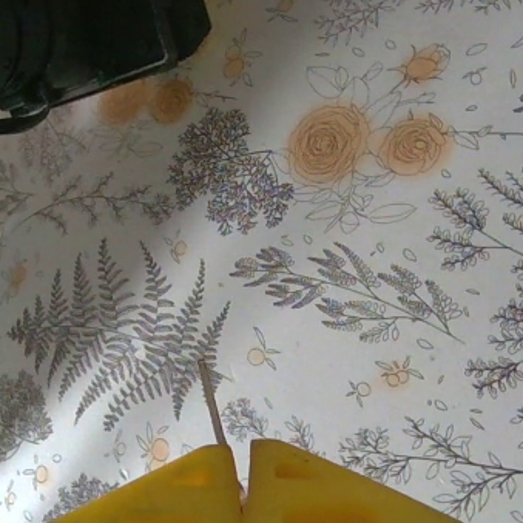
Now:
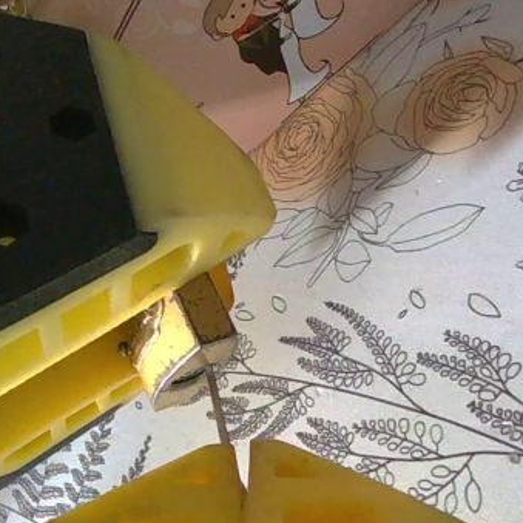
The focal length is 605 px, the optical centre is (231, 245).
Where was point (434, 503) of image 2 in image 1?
[378, 336]
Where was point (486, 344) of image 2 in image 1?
[408, 272]
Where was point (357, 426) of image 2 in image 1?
[346, 303]
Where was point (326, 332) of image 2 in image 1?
[333, 257]
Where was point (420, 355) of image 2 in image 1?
[379, 274]
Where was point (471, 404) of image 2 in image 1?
[399, 297]
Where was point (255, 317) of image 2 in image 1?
[293, 244]
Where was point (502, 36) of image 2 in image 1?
[438, 115]
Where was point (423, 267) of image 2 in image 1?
[385, 232]
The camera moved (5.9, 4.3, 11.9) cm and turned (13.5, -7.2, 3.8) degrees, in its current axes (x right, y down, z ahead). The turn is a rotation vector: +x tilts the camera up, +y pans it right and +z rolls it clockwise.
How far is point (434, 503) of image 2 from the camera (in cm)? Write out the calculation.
In image 1: (378, 336)
Lens distortion: small
Corrected for the turn = (378, 336) rotated by (-13.5, 7.2, -3.8) degrees = (486, 483)
Parallax in x = 486 - 434 = 52 px
Pixels from centre = 486 - 231 = 255 px
Depth = (focal length * move right - pixels from centre * move ahead) / parallax = (605 * 5.9 - 255 * 11.9) / 52 = (3569.5 - 3034.5) / 52 = 535 / 52 = 10.3 cm
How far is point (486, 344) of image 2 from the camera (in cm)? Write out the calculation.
In image 1: (408, 272)
Lens distortion: small
Corrected for the turn = (408, 272) rotated by (-13.5, 7.2, -3.8) degrees = (510, 408)
Parallax in y = 408 - 344 = 64 px
Pixels from centre = 408 - 245 = 163 px
Depth = (focal length * move down - pixels from centre * move ahead) / parallax = (605 * 4.3 - 163 * 11.9) / 64 = (2601.5 - 1939.7) / 64 = 661.8 / 64 = 10.3 cm
